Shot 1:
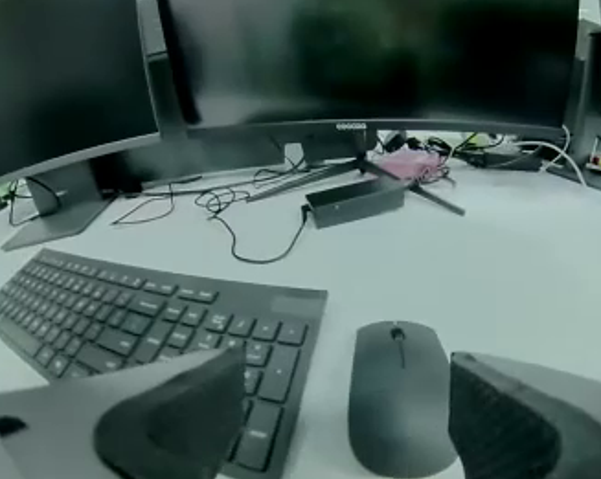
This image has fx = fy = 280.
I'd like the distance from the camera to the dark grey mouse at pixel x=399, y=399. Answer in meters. 0.134
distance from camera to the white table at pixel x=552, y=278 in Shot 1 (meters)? 0.203
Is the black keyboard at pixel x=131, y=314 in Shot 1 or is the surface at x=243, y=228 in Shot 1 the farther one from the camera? surface at x=243, y=228 in Shot 1
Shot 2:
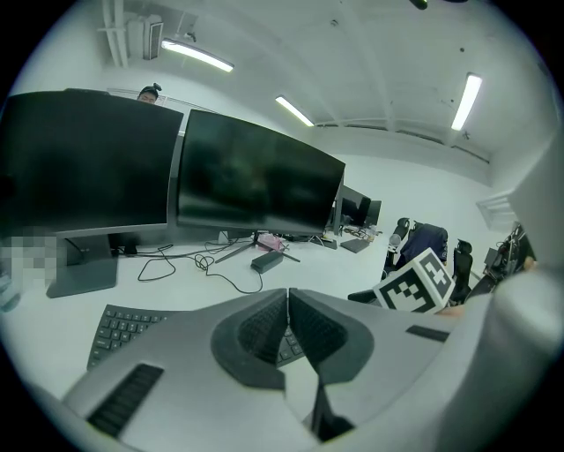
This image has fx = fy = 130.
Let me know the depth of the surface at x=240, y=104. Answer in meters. 2.186
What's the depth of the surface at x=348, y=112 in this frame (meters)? 2.619
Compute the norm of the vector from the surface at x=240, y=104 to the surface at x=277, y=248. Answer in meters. 3.245
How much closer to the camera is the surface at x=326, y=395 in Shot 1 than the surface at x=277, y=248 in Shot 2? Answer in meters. 0.419
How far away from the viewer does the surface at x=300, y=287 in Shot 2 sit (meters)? 0.390
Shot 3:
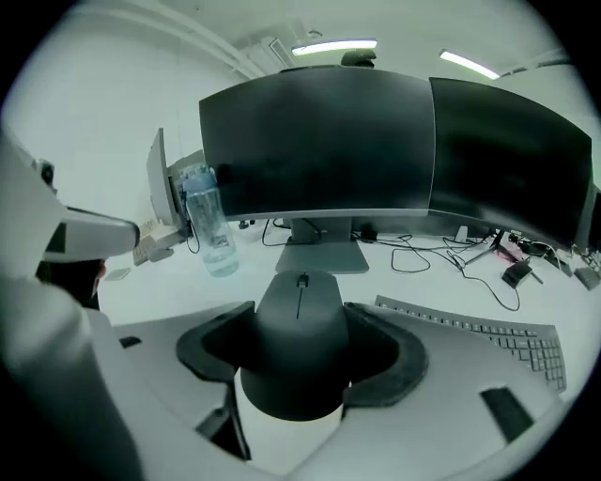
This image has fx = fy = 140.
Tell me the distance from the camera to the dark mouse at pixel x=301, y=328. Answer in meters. 0.070
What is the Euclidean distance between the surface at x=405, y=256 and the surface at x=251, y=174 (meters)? 0.428
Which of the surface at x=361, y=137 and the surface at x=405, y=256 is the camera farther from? surface at x=405, y=256
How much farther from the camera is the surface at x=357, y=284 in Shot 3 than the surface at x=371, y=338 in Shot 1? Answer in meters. 0.084
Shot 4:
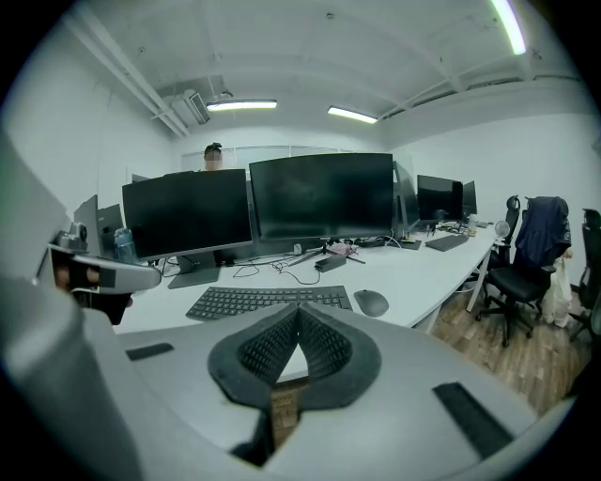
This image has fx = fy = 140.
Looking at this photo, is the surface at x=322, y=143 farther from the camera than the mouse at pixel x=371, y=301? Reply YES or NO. YES.
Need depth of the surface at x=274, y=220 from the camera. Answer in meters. 0.624
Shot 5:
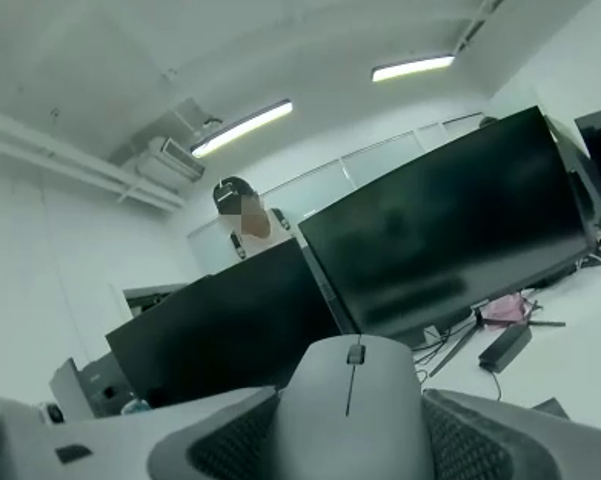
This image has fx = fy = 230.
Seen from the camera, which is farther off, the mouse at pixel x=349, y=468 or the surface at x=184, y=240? surface at x=184, y=240
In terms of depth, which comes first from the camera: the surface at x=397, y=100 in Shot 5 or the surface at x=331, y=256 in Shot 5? surface at x=331, y=256 in Shot 5
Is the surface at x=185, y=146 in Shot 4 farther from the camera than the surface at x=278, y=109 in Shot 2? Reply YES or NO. NO.
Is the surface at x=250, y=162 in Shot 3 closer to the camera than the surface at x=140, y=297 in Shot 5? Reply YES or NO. YES.
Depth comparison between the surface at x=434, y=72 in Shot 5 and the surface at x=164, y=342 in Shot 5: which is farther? surface at x=434, y=72 in Shot 5
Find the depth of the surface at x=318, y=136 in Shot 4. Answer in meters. 2.895
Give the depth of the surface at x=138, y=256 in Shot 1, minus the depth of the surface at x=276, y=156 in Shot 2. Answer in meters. -0.064
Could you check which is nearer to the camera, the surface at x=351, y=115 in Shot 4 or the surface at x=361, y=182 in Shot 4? surface at x=361, y=182 in Shot 4
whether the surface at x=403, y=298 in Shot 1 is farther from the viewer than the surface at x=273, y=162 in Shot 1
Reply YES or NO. NO.
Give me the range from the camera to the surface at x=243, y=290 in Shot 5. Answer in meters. 0.512
